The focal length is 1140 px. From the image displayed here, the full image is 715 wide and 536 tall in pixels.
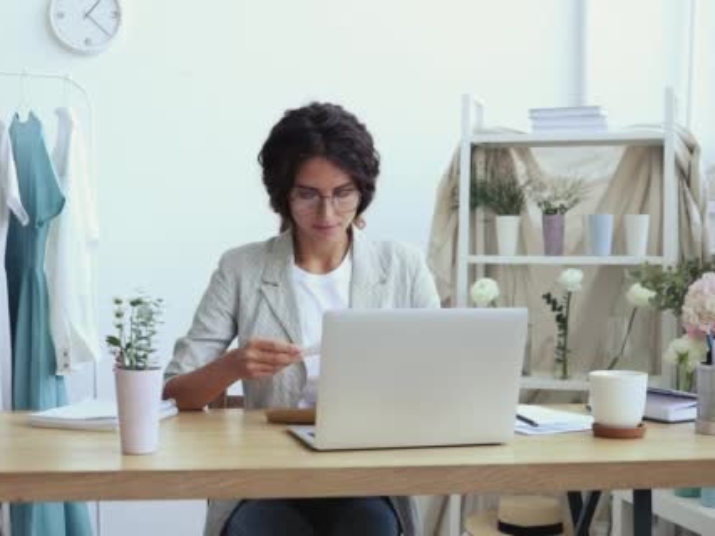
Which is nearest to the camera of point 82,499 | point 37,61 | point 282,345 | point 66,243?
point 82,499

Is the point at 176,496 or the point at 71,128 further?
the point at 71,128

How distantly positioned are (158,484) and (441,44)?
2879 mm

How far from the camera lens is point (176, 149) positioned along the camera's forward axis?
3.95 metres

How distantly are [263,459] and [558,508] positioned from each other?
5.13 feet

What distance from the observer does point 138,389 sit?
5.36 feet

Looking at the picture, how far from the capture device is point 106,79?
3894 mm

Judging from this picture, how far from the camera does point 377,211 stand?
13.4 ft

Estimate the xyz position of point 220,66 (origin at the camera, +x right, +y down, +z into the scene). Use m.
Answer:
(-0.48, -0.70, 3.98)

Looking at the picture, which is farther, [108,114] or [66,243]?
[108,114]

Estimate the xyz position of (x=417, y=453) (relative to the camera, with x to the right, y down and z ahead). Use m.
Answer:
(0.09, 0.27, 1.68)

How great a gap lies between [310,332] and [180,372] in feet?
0.95

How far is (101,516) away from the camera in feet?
12.7

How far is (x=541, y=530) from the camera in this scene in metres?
2.93

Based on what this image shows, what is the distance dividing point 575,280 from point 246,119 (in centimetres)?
133

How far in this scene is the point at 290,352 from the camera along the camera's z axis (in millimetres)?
1894

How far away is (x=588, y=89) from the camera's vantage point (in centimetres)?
411

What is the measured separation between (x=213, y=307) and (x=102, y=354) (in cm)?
153

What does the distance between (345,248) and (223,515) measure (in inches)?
27.8

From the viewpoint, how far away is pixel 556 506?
2.98 metres

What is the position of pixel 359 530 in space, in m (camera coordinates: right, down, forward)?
(0.00, 0.46, 2.01)

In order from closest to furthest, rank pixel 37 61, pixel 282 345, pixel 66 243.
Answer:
1. pixel 282 345
2. pixel 66 243
3. pixel 37 61

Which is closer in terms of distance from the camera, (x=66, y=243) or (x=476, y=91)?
(x=66, y=243)
